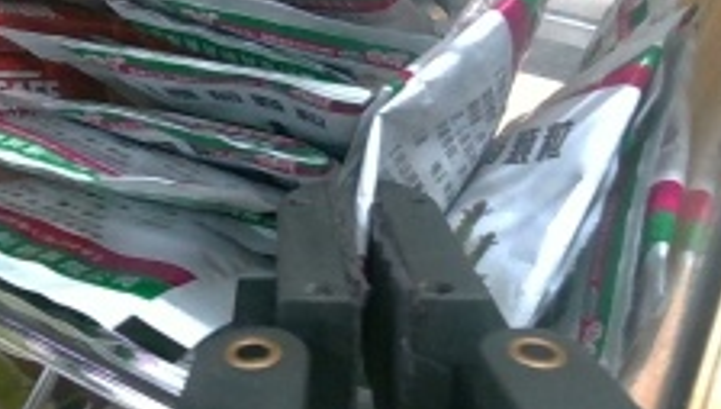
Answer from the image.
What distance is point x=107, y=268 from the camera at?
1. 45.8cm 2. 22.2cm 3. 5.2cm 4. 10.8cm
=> 4
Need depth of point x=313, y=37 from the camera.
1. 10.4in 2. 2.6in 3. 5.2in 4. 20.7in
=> 3
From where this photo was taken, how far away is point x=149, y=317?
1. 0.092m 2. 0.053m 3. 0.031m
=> 1
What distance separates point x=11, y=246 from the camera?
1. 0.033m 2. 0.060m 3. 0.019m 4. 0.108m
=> 4
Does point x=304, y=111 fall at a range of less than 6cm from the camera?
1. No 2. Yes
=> 1
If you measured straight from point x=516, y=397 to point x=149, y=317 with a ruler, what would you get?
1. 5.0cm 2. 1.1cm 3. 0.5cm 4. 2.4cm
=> 1
